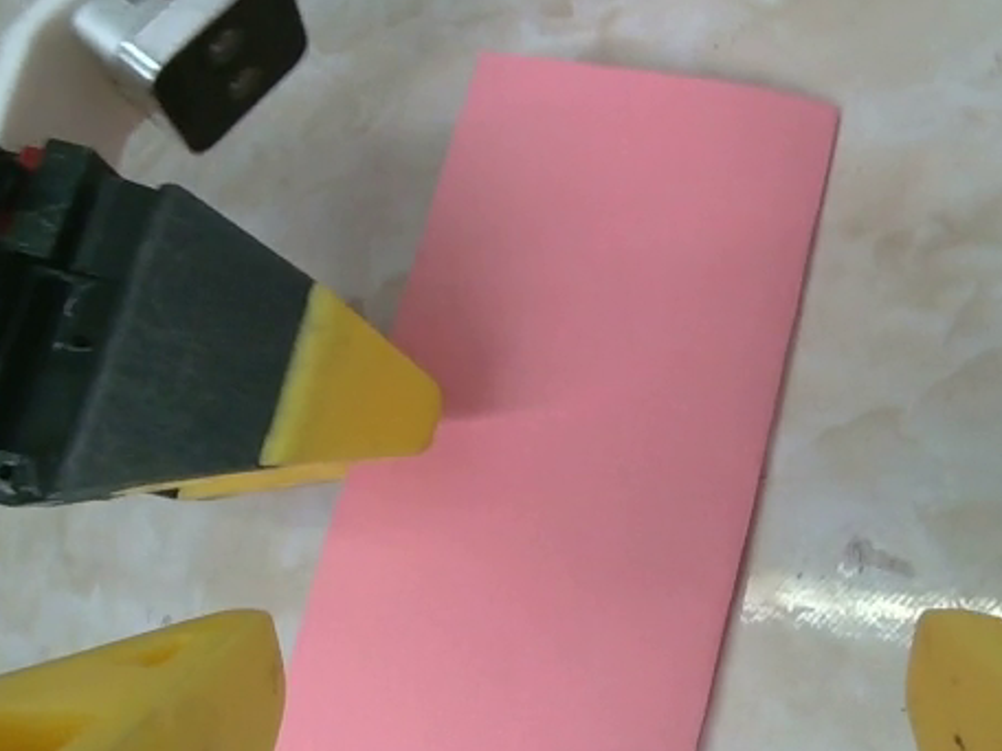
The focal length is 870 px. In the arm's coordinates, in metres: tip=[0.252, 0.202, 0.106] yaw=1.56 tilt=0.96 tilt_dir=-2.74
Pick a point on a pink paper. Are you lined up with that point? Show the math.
Pink paper: at (499, 679)
Where the gripper would land if lowered vertically: (840, 665)
Error right in the image ≈ -0.084 m
Error up in the image ≈ -0.002 m
Image right, in the arm's axes = (cos(yaw), sin(yaw)) = (cos(1.56), sin(1.56)) = (0.011, 1.000)
Image up, in the arm's axes = (-sin(yaw), cos(yaw)) = (-1.000, 0.011)
Move = error right * image right + error up * image up = -0.084 * (0.011, 1.000) + (-0.002) * (-1.000, 0.011) = (0.001, -0.084) m
New position = tip + move = (0.252, 0.202) + (0.001, -0.084) = (0.253, 0.118) m
Length of the move = sqrt(0.001^2 + (-0.084)^2) = 0.084 m
Lined up (within 0.02 m)? 0.084 >= 0.02, so no
